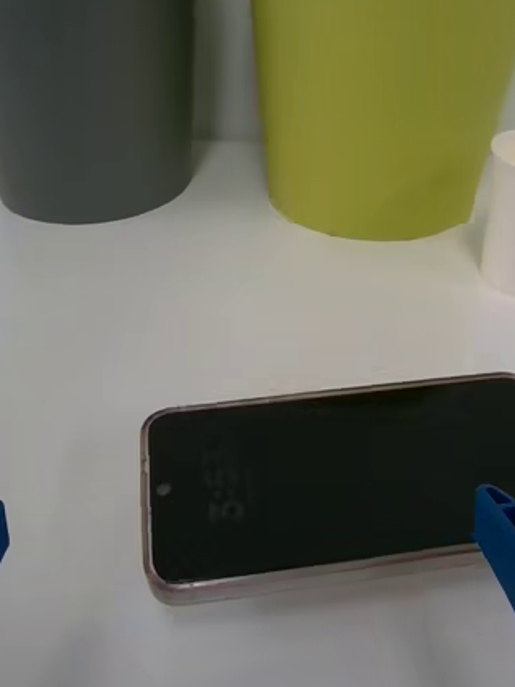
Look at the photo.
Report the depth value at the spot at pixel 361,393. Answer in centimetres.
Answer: 26.2 centimetres
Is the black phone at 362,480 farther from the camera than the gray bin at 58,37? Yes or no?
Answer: no
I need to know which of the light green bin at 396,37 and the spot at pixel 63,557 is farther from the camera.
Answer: the light green bin at 396,37
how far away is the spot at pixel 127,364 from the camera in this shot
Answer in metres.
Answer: 0.336 metres
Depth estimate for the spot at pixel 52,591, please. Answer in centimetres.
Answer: 23.5 centimetres
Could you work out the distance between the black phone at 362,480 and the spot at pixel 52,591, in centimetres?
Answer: 12.3 centimetres
